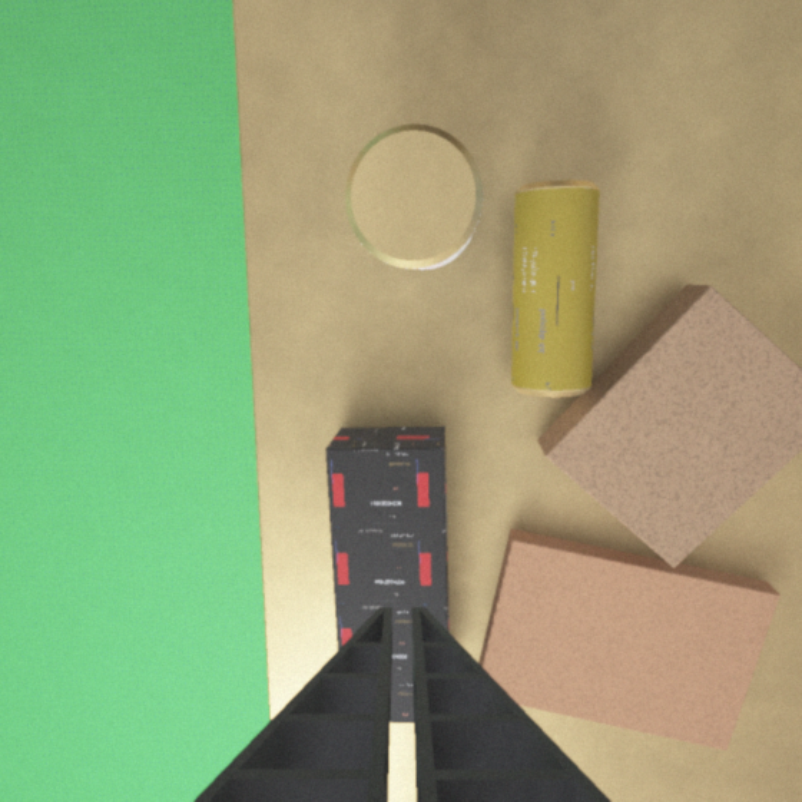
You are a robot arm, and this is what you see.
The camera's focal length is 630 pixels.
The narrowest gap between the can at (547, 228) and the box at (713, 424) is 7 millimetres.
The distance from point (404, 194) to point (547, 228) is 103 millimetres.
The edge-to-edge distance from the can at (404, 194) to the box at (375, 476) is 115 millimetres.
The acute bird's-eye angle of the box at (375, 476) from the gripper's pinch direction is 88°.
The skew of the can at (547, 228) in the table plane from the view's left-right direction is 89°.
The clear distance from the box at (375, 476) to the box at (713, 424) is 67 millimetres.
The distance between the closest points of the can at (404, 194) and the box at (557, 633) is 203 millimetres.
